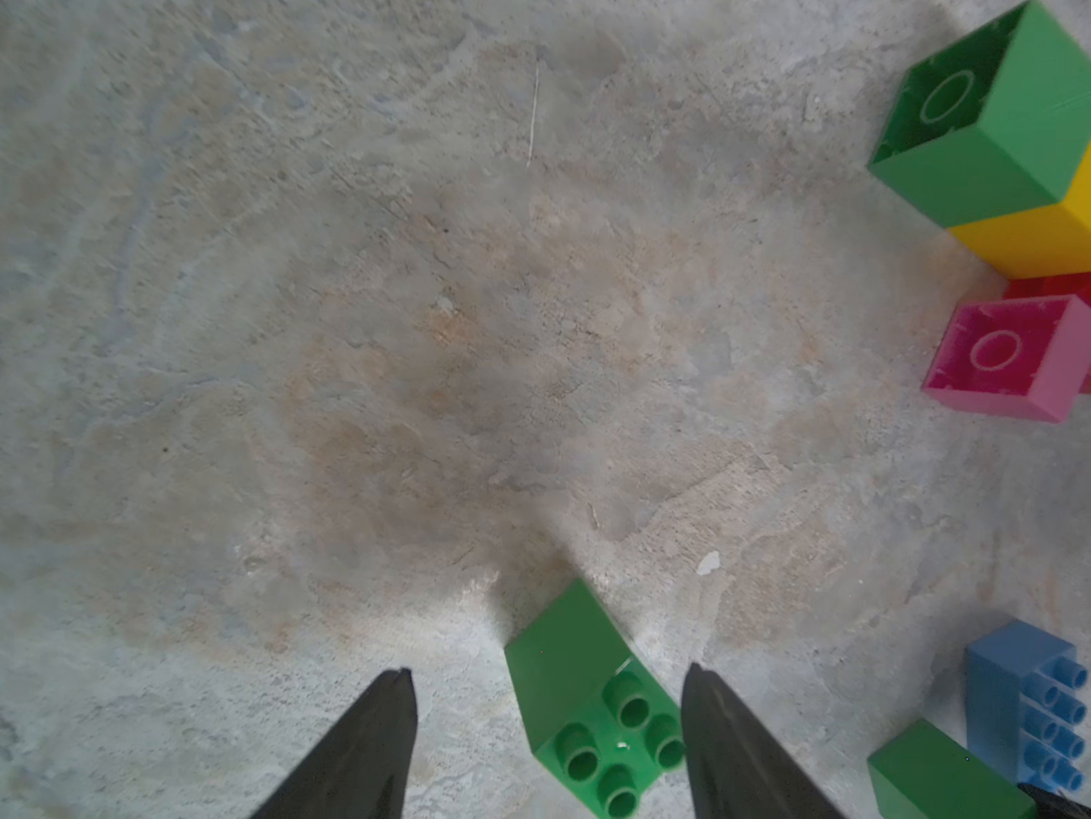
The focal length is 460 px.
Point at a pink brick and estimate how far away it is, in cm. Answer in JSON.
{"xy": [1018, 349], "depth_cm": 14.2}
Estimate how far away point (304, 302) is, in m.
0.109
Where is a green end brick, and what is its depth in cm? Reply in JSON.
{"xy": [598, 710], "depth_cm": 10.5}
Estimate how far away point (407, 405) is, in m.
0.118
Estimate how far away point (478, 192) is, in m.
0.115
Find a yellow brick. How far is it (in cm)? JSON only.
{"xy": [1083, 234], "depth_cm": 13.4}
